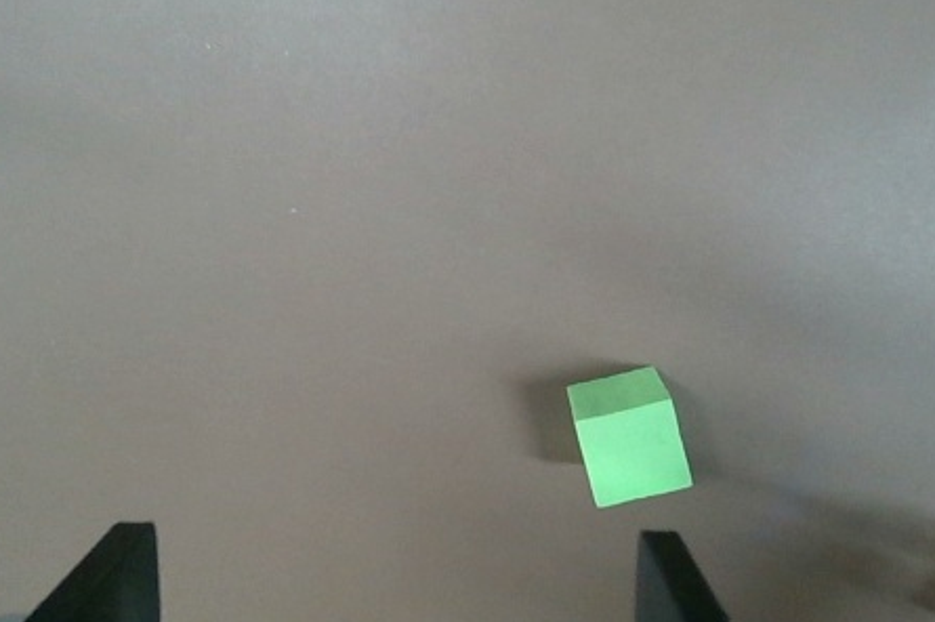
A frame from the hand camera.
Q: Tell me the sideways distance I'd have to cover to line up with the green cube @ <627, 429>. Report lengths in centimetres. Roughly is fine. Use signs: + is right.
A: 12
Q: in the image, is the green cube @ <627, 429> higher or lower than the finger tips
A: higher
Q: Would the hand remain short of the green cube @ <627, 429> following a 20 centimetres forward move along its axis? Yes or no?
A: yes
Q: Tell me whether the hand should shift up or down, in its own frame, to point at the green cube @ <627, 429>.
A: down
